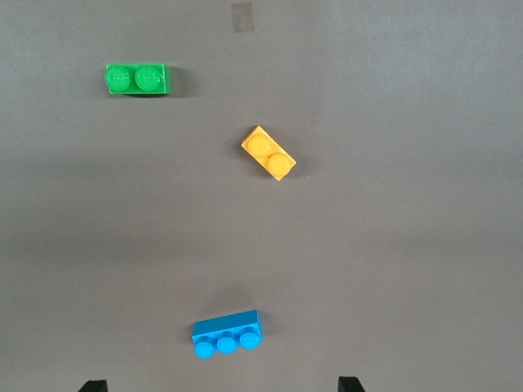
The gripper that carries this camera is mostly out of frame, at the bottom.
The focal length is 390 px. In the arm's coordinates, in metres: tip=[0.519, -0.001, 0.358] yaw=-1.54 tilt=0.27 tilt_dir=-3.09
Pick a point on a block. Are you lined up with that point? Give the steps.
Block: pixel (259, 143)
Where the gripper would land: (239, 187)
Gap right in the picture ≈ 0.025 m
Gap up in the picture ≈ 0.061 m
Picture right, in the arm's axes = (cos(yaw), sin(yaw)) = (cos(-1.54), sin(-1.54)) = (0.031, -1.000)
Picture up, in the arm's axes = (-sin(yaw), cos(yaw)) = (1.000, 0.031)
Move = gap right * picture right + gap up * picture up = 0.025 * (0.031, -1.000) + 0.061 * (1.000, 0.031) = (0.062, -0.023) m
Target = tip + move = (0.519, -0.001) + (0.062, -0.023) = (0.581, -0.024) m
Distance to move = sqrt(0.062^2 + (-0.023)^2) = 0.066 m
Lined up (within 0.02 m)? 0.066 >= 0.02, so no
